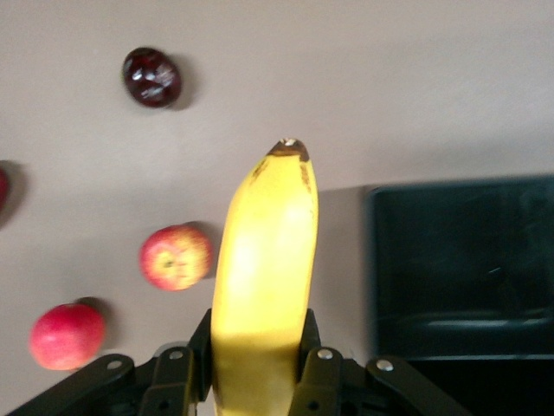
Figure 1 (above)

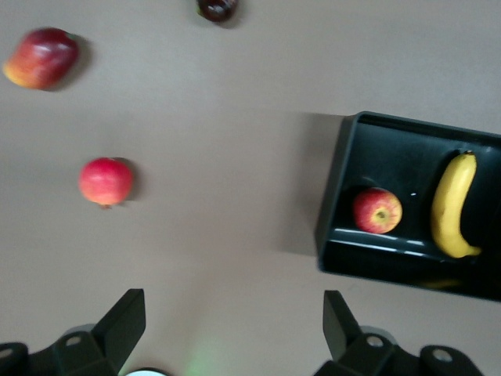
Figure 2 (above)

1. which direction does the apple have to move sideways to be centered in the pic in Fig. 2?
left
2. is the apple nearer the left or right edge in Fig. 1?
left
